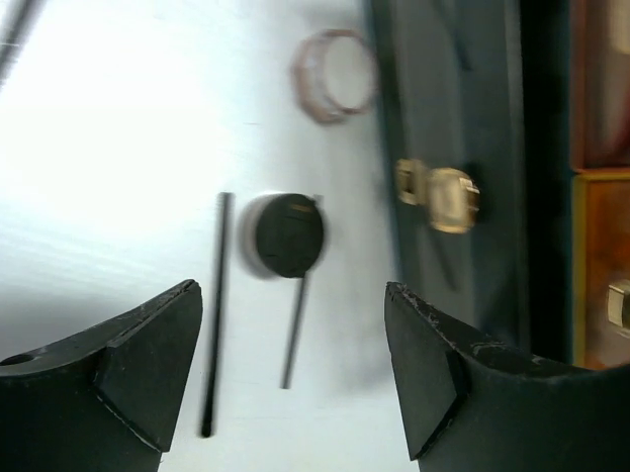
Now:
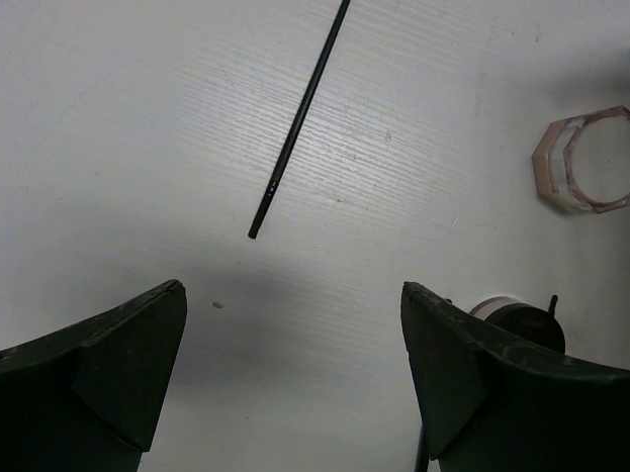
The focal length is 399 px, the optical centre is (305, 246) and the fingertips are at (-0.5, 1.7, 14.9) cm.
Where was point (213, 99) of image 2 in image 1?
out of view
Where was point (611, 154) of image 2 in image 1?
[349, 67]
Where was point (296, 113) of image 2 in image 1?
out of view
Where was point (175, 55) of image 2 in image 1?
out of view
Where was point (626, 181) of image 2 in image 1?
[360, 93]
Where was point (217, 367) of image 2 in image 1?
out of view
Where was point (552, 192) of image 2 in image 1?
[311, 98]
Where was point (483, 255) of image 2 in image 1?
[257, 152]
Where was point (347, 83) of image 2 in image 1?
out of view
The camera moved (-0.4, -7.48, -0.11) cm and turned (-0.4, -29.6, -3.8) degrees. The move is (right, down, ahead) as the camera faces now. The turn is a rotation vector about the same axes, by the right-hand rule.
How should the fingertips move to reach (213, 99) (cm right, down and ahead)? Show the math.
Match in image 1: out of view, so can't triangulate
Depth ≈ 23.5 cm
Right of the camera = (x − centre x) × depth ÷ focal length = (213 − 305) × 23.5 ÷ 399 = -5.4 cm
Down from the camera = (y − centre y) × depth ÷ focal length = (99 − 246) × 23.5 ÷ 399 = -8.7 cm
Offset = (right, down, depth) − fingertips = (-5.4, -8.7, 23.5) − (-0.5, 1.7, 14.9) = (-4.9, -10.4, 8.6) cm
Between the fingers? no
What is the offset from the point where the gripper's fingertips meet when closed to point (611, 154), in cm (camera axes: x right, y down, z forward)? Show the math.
Match in image 1: (349, 67)
Lens distortion: small
Without the rotation = (349, 67) rotated by (0.4, 29.6, 3.8) degrees = (611, 33)
Shift in y = 33 − 154 = -121 px
Pixels from centre = 33 − 246 = -213 px
Depth = (focal length × move down − pixels from centre × move ahead) ÷ shift = (399 × (-7.48) − (-213) × (-0.11)) ÷ (-121) = (-2984.52 − 23.43) ÷ (-121) = -3007.95 ÷ (-121) = 24.9 cm
Right of the camera ≈ 19.4 cm
Down from the camera ≈ -5.8 cm
Offset = (right, down, depth) − fingertips = (19.4, -5.8, 24.9) − (-0.5, 1.7, 14.9) = (19.9, -7.5, 10.0) cm
Between the fingers? no
